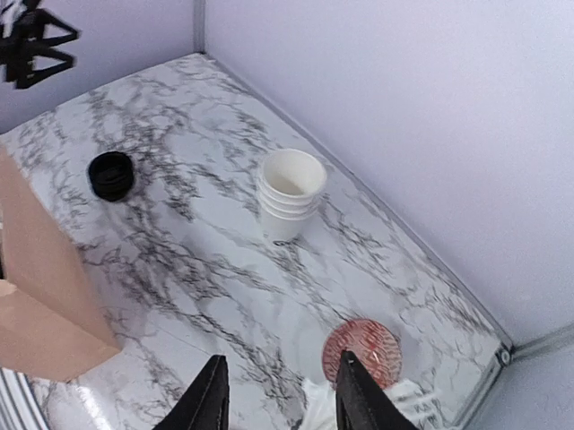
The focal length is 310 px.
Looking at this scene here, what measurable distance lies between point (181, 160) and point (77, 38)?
317 mm

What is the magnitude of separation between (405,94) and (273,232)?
0.318m

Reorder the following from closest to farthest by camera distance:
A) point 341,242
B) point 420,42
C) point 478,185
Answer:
point 420,42
point 478,185
point 341,242

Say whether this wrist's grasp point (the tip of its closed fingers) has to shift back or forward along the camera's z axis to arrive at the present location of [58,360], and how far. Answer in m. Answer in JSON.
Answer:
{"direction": "forward", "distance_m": 0.185}

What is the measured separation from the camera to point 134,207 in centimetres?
52.2

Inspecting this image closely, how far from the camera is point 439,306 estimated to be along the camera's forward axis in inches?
19.41

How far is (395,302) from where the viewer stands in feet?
1.605

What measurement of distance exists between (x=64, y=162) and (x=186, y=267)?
15.22 inches

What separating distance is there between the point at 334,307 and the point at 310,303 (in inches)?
1.57

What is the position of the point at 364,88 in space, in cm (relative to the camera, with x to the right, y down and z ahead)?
(15.7, -23.0, 52.6)

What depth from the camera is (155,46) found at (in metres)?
0.794

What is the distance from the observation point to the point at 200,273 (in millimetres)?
473

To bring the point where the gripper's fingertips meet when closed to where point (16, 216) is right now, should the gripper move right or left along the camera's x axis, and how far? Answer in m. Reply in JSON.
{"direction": "left", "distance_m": 0.255}

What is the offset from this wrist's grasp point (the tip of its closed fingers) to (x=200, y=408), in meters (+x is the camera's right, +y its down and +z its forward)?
(-0.020, -0.005, -0.031)

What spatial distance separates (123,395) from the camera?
344 millimetres

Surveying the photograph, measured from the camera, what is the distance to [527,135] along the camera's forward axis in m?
0.330

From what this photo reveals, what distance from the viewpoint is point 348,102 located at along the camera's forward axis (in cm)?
57.3

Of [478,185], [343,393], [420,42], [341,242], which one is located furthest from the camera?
[341,242]

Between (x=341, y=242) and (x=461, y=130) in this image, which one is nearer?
(x=461, y=130)

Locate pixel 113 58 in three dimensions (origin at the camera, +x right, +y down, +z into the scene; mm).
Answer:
(-480, -445, 728)

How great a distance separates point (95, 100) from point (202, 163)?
0.397m

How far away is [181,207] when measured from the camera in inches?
21.17

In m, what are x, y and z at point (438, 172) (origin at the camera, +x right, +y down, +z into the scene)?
(0.276, -0.071, 0.488)

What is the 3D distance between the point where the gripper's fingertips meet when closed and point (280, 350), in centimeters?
36.1

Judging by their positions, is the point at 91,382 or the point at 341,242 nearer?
the point at 91,382

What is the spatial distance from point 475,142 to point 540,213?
0.153 metres

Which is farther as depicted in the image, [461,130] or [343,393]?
[461,130]
